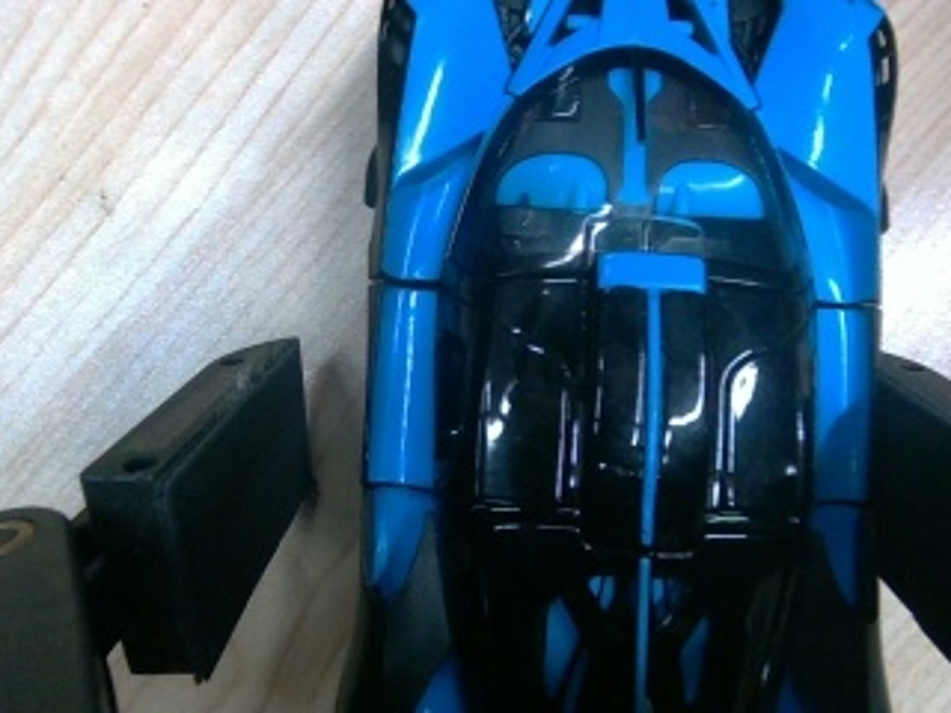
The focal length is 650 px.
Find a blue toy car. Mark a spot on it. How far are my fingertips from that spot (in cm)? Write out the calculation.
Where the fingertips would meet: at (554, 399), depth: about 11.4 cm
Blue toy car: at (628, 161), depth: about 7.2 cm
Forward = object depth - fingertip depth = 7.2 - 11.4 = -4.2 cm
Right of the fingertips: about 0.5 cm
Down from the fingertips: about -2.9 cm
Total distance = sqrt(forward^2 + right^2 + down^2) = sqrt((-4.2)^2 + 0.5^2 + (-2.9)^2) = 5.1 cm
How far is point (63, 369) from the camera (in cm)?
10.2
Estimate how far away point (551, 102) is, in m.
0.078
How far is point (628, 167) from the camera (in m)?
0.072
